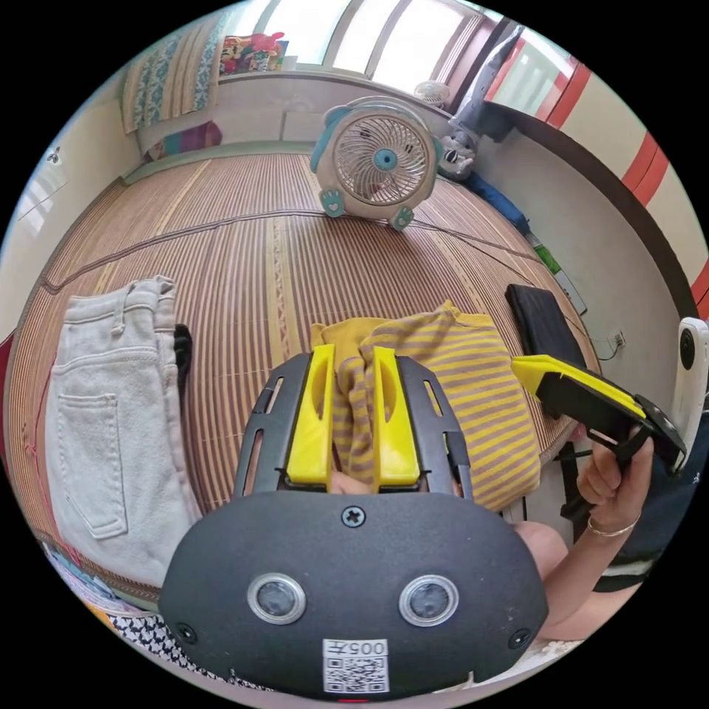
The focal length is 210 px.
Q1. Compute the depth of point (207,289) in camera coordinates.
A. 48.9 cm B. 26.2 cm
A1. B

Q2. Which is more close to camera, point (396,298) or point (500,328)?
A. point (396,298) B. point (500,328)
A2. A

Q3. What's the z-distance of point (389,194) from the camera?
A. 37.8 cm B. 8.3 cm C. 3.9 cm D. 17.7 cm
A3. A

